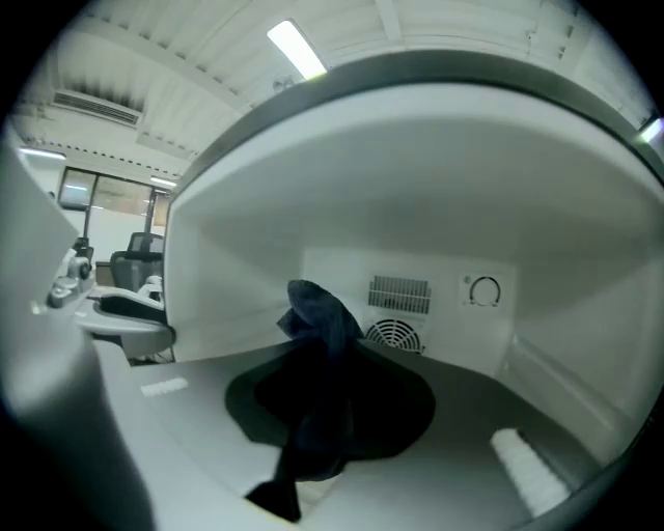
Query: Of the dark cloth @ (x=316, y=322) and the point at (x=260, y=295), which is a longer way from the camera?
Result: The point at (x=260, y=295)
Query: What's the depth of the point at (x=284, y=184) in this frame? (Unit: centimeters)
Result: Roughly 5.8 centimeters
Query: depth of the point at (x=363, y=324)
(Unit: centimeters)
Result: Roughly 23.2 centimeters
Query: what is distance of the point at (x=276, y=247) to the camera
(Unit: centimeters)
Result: Roughly 22.6 centimeters
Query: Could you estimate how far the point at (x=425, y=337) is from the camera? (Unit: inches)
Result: Roughly 7.6 inches
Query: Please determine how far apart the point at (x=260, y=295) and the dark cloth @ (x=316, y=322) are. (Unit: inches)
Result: Roughly 5.6 inches
